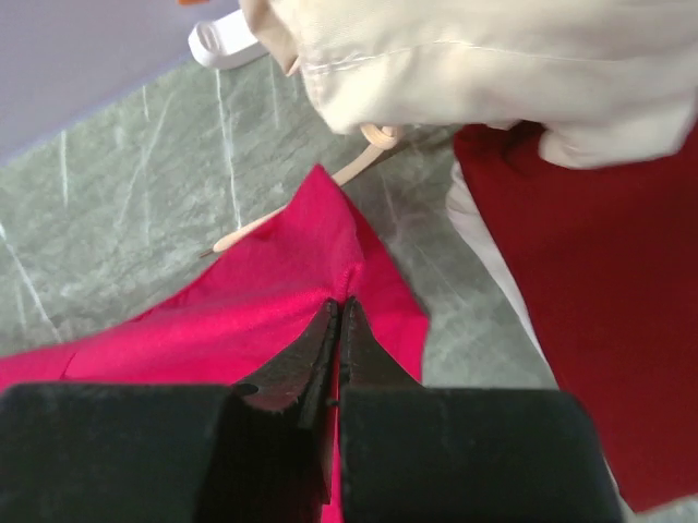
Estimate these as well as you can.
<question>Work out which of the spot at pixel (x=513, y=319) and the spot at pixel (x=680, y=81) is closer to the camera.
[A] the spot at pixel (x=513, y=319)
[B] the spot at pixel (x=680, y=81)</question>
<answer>B</answer>
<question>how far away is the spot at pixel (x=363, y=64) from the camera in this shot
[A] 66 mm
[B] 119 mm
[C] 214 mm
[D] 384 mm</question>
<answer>B</answer>
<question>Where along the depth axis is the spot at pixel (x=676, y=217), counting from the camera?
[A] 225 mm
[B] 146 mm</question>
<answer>A</answer>
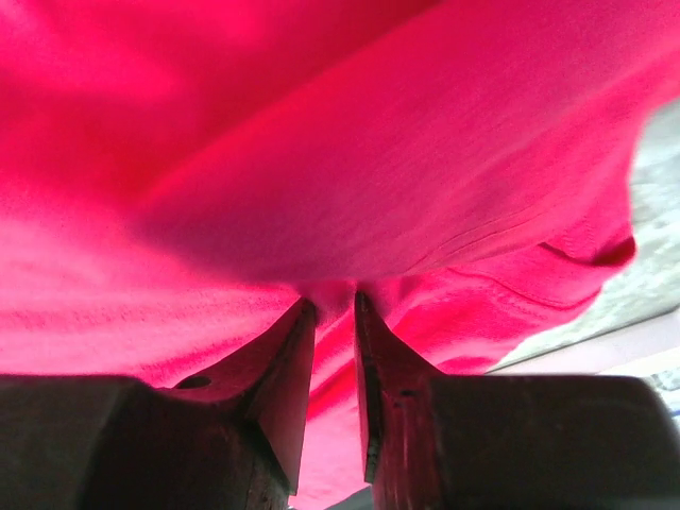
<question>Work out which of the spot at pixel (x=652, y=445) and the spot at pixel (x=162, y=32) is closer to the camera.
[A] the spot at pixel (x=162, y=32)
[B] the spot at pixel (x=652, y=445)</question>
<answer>B</answer>
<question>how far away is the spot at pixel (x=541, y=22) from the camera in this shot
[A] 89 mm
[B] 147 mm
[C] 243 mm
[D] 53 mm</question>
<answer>A</answer>
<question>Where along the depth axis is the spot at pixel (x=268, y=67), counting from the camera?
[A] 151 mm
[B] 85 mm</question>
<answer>B</answer>
